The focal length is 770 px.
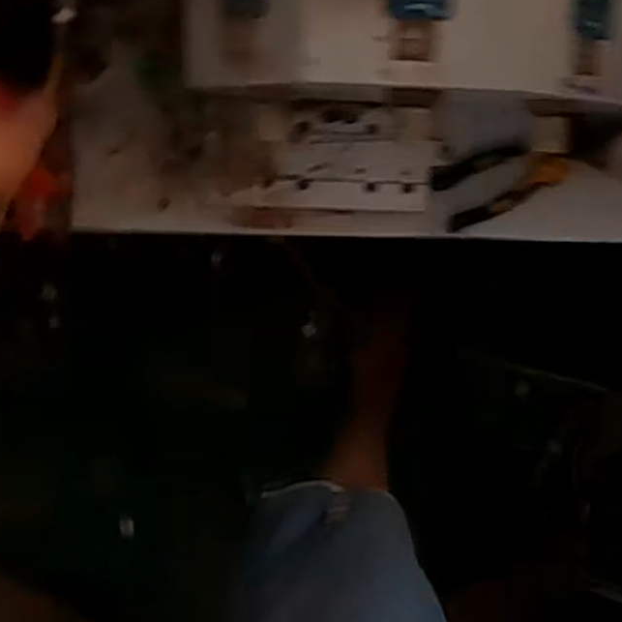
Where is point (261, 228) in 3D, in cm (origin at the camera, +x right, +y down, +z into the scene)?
(-4.1, -7.5, 69.5)

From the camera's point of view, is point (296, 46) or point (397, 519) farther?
point (397, 519)

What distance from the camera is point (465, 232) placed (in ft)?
2.185

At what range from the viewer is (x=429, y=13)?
1.663ft

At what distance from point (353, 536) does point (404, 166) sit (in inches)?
13.80

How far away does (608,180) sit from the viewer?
0.624 meters

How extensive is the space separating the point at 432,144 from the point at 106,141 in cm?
28.7

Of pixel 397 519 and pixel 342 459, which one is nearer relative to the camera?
pixel 397 519

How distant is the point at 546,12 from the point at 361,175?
218mm

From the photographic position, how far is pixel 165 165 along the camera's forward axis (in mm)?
698

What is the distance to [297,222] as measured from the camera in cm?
68.8

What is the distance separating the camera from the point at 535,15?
509 millimetres

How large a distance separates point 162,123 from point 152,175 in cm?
4.6

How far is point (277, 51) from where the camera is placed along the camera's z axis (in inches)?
21.06

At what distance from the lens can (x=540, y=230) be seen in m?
0.653

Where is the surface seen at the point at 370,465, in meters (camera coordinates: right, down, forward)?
(0.089, 0.217, 1.104)

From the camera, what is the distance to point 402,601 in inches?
26.42

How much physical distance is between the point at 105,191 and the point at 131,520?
2.691ft

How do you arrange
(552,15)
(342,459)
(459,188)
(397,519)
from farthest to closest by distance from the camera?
(342,459) → (397,519) → (459,188) → (552,15)

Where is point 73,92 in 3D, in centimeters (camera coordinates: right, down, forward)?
(-19.6, -18.7, 68.3)

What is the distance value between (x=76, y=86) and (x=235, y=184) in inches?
6.06

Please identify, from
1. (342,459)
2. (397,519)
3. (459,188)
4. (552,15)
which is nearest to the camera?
(552,15)

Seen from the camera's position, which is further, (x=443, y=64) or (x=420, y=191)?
(x=420, y=191)
